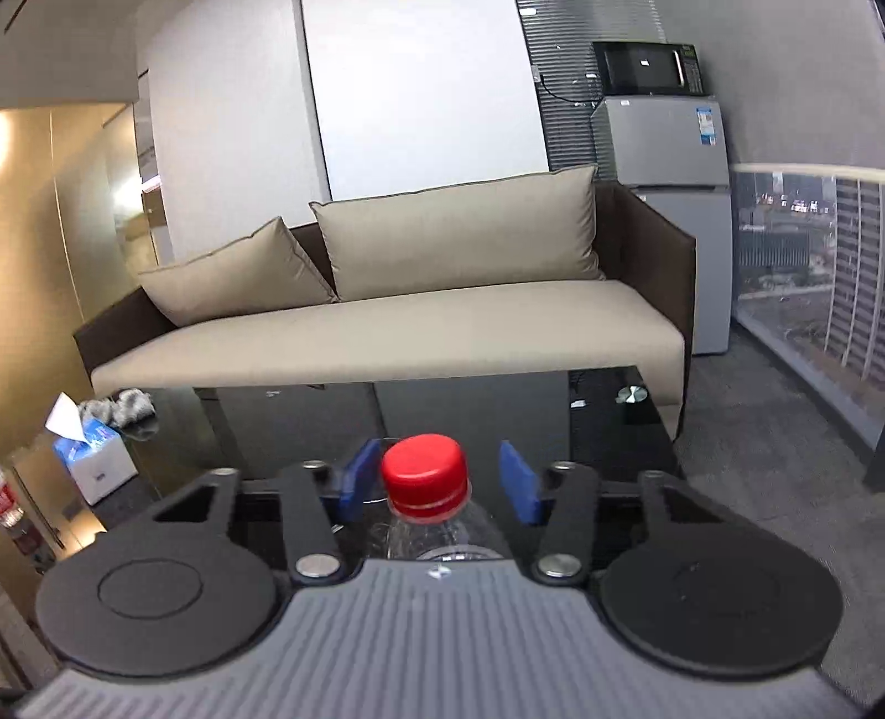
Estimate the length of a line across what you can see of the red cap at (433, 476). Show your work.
Physical span ~ 2.8 cm
Edge pixels: (387, 488), (466, 468)
Span in the image = sqrt((466 - 387)**2 + (488 - 468)**2) = 81 px
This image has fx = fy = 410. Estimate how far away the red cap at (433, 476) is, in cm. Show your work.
Depth = focal length * physical span / span in the image = 410 * 2.8 / 81 = 14.2 cm
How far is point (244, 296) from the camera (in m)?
1.458
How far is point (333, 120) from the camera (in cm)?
157.2
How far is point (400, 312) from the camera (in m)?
1.136
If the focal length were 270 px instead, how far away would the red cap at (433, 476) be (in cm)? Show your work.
Depth = focal length * physical span / span in the image = 270 * 2.8 / 81 = 9.3 cm
